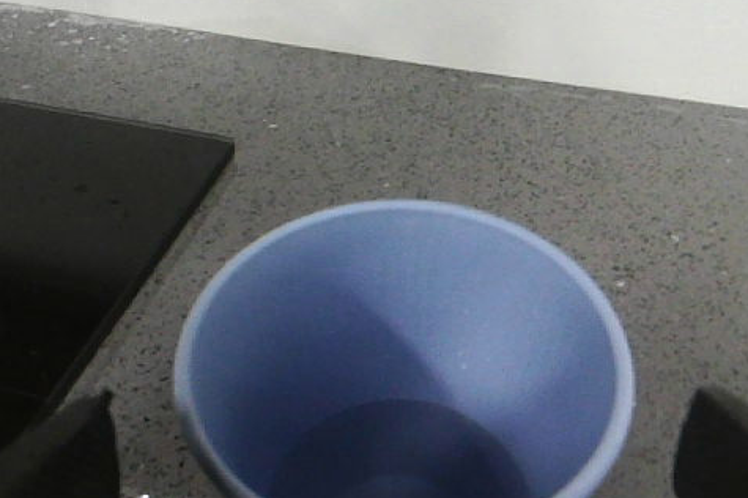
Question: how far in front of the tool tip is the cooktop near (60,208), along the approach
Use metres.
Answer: Something like 0.208 metres.

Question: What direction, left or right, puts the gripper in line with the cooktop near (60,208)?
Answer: I'd say left.

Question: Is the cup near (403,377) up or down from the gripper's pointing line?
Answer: In the end effector's frame, the vertical direction toward the cup near (403,377) is down.

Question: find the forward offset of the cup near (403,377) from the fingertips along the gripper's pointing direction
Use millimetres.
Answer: The cup near (403,377): 83 millimetres.

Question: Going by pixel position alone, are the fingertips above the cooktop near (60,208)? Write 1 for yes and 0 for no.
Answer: 0.

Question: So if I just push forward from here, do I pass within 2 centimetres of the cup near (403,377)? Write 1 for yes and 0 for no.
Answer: 0

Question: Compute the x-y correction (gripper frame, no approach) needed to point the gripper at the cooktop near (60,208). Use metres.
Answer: Go 0.144 metres to the left and 0.032 metres down.

